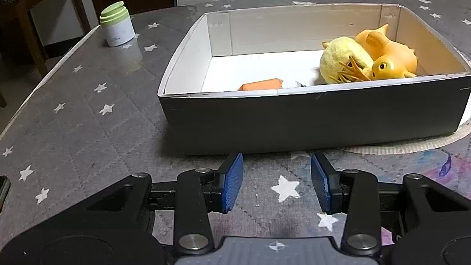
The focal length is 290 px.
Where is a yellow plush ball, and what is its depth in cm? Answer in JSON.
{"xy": [337, 51], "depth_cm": 29.4}
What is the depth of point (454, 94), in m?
0.23
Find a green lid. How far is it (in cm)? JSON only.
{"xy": [115, 13], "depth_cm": 47.7}
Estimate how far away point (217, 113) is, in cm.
22.5
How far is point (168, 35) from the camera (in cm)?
51.0
